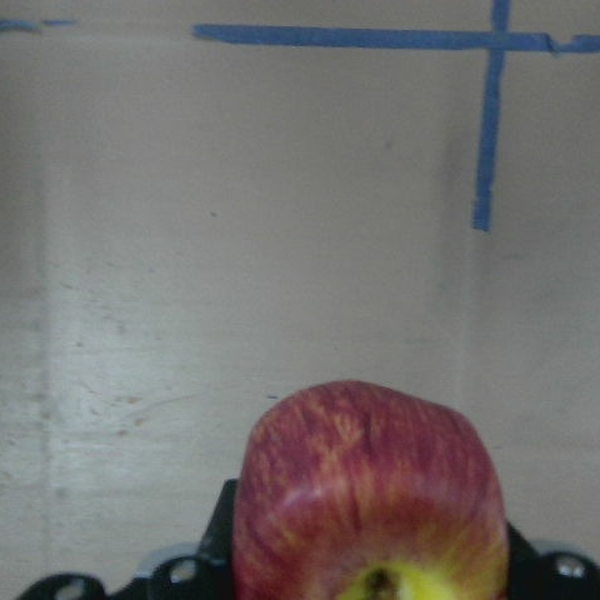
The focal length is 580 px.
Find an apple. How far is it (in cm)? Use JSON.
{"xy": [370, 496], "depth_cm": 10.9}
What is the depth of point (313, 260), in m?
0.33
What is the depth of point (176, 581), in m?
0.11
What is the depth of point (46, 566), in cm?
35.4
